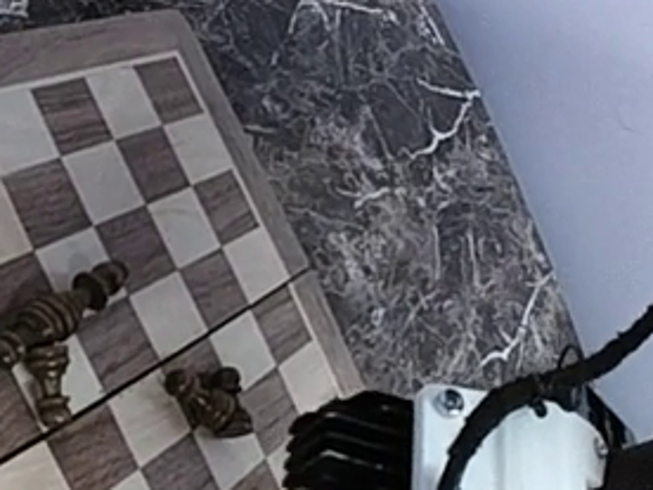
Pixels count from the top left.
What's the camera's distance to the spot at pixel (358, 86)?
a) 1719 mm b) 311 mm c) 972 mm d) 550 mm
d)
How far is the spot at pixel (330, 10) from me, looking through this camera?
a) 1051 mm b) 557 mm c) 295 mm
b)
What's the camera's distance to the spot at pixel (630, 415)?
a) 1516 mm b) 798 mm
b)
